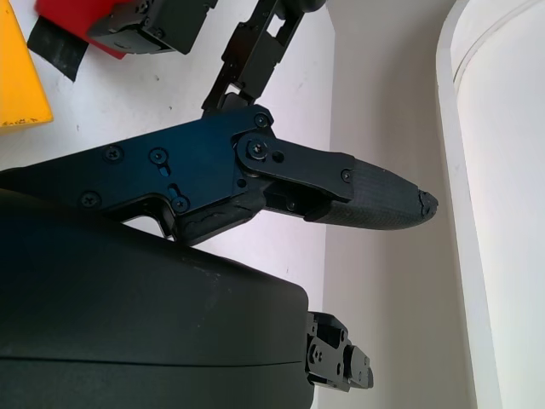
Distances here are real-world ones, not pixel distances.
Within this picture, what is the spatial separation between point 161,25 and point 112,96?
0.08 m

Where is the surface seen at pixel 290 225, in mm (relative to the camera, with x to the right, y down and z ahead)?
(17, 31, 520)

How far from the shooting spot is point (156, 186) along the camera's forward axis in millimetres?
77

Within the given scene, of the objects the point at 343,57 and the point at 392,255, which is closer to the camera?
the point at 392,255

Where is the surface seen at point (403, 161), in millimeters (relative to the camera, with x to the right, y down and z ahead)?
(285, -102, 770)

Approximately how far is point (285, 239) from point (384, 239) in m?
0.28

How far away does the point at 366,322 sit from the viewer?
2.163 ft

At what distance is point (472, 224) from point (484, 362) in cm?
23.5

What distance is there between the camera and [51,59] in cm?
19.6

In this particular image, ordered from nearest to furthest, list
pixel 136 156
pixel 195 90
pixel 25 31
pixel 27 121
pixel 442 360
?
pixel 136 156 < pixel 27 121 < pixel 25 31 < pixel 195 90 < pixel 442 360

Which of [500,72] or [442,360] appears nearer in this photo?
[442,360]

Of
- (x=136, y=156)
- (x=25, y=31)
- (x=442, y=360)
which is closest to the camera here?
(x=136, y=156)

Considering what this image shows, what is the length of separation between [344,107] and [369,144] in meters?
0.12

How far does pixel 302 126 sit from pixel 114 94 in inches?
15.98

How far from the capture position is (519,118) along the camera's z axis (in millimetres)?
774

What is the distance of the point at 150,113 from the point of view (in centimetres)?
26.4

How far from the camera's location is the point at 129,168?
0.247 ft

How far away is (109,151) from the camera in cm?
7.4

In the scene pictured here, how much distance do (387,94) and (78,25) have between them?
762mm

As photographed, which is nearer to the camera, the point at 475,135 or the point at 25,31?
the point at 25,31

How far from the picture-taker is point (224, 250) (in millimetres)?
349

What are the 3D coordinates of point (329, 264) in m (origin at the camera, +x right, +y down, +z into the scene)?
(0.105, 0.123, 0.698)

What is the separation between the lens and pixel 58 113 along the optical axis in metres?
0.20
